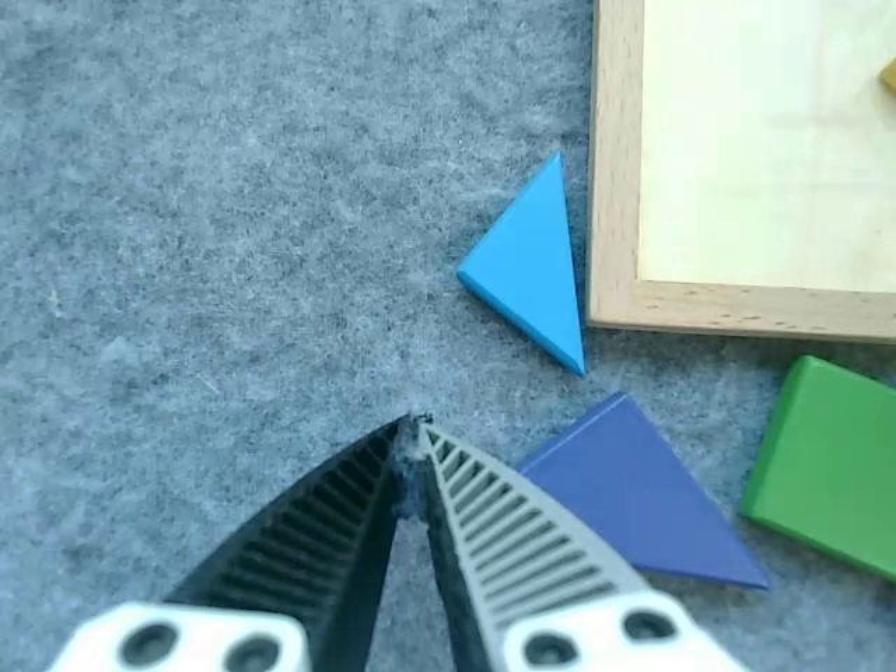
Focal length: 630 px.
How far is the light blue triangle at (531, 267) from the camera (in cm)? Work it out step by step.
True size ≈ 2.3 cm
Opposite edges: (458, 275), (573, 263)
Size in pixels = √((573 − 458)² + (275 − 263)²) = 116 px
Distance = focal length × true size / size in pixels = 630 × 2.3 / 116 = 12.5 cm
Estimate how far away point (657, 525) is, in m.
0.117
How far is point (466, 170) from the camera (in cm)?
14.0
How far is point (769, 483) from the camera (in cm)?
12.0
